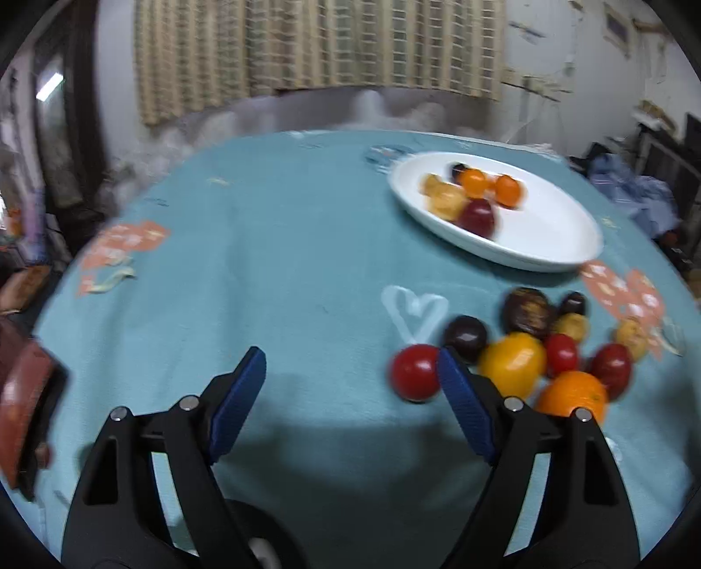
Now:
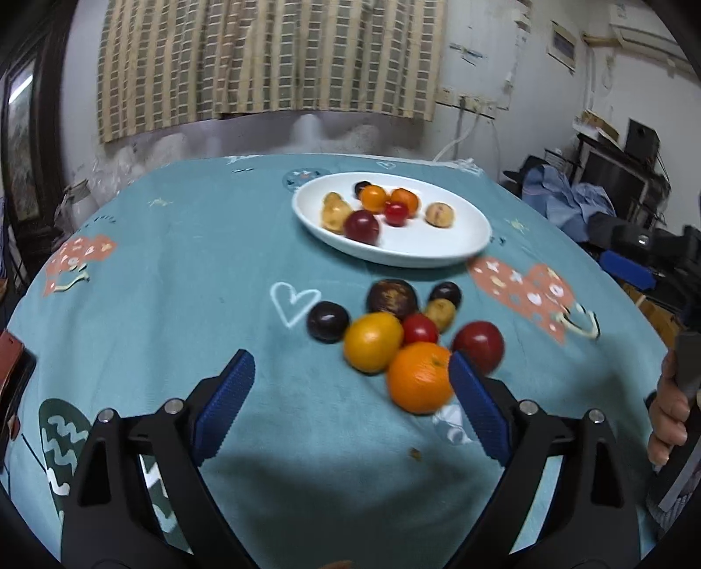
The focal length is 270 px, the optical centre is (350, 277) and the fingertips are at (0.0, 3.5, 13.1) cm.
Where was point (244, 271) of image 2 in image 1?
[343, 269]
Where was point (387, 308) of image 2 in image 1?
[528, 326]
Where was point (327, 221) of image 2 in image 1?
[440, 209]
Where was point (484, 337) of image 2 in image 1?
[619, 362]
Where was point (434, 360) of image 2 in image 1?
[592, 393]
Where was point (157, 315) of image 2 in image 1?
[231, 326]
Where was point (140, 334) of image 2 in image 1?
[209, 352]
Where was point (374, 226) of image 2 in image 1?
[491, 218]
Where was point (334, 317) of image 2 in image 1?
[477, 338]
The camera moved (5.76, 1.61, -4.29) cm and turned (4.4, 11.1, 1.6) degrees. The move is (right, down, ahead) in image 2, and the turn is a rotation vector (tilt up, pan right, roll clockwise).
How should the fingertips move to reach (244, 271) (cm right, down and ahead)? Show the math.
In image 1: (343, 269)
Lens distortion: too large to triangulate
Depth ≈ 24.5 cm
Right of the camera ≈ -10.2 cm
Down from the camera ≈ -0.6 cm
Offset = (right, down, depth) - fingertips = (-10.2, -0.6, 24.5) - (0.0, 3.5, 13.1) = (-10.2, -4.1, 11.4) cm
Would closing now pinch that exact spot? no
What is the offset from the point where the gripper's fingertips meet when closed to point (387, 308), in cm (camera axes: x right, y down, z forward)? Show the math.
In image 1: (528, 326)
Lens distortion: too large to triangulate
Depth ≈ 20.0 cm
Right of the camera = (x - centre x) · depth / focal length = (387 - 350) · 20.0 / 270 = 2.7 cm
Down from the camera = (y - centre y) · depth / focal length = (308 - 277) · 20.0 / 270 = 2.3 cm
Offset = (right, down, depth) - fingertips = (2.7, 2.3, 20.0) - (0.0, 3.5, 13.1) = (2.7, -1.2, 6.9) cm
Would closing now pinch that exact spot? no
